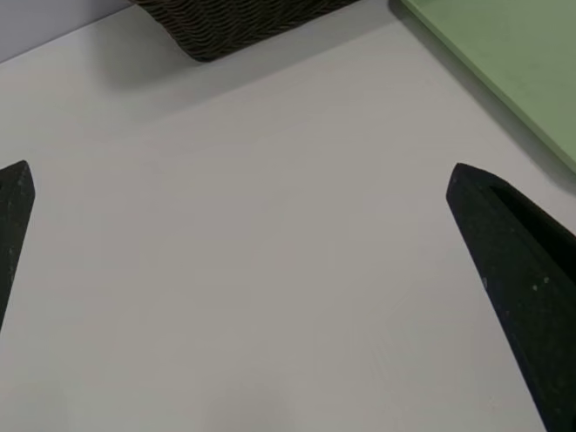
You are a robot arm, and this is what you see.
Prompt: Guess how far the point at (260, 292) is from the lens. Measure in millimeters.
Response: 319 millimeters

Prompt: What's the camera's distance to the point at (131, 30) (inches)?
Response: 21.1 inches

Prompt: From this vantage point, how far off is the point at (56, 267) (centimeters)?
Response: 36.2 centimeters

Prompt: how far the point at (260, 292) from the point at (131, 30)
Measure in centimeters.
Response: 34.3 centimeters

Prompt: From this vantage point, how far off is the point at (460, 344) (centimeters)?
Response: 27.9 centimeters

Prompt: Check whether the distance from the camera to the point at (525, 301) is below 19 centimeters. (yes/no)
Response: yes

